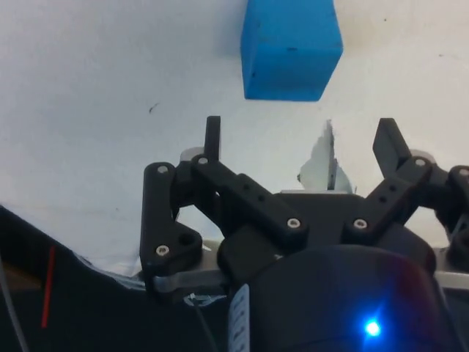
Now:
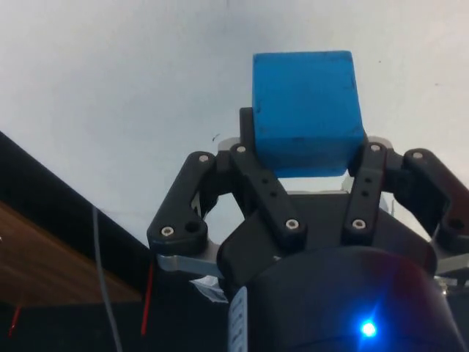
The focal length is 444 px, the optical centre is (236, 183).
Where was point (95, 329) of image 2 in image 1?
out of view
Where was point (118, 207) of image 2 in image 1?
[11, 191]
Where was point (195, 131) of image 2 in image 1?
[125, 98]
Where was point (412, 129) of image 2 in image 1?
[395, 108]
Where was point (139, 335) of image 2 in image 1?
[39, 328]
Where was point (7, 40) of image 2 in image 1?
out of view
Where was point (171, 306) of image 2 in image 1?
[77, 293]
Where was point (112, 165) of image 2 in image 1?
[2, 139]
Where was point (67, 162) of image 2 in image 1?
out of view
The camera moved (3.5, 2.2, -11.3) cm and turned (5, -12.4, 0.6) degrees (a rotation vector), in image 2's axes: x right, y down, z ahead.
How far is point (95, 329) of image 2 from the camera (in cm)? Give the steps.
In image 1: out of view, so can't triangulate
Estimated depth ≈ 114.9 cm
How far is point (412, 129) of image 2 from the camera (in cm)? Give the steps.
In image 1: (395, 108)
Lens distortion: small
Without the rotation = (395, 108) rotated by (-5, 12.4, -0.6) degrees = (511, 139)
Parallax in x = 511 - 412 = 99 px
Pixels from centre = 511 - 236 = 275 px
Depth = (focal length × move right - pixels from centre × move ahead) / parallax = (444 × 3.5 - 275 × (-11.3)) / 99 = (1554 - (-3107.5)) / 99 = 4661.5 / 99 = 47.1 cm
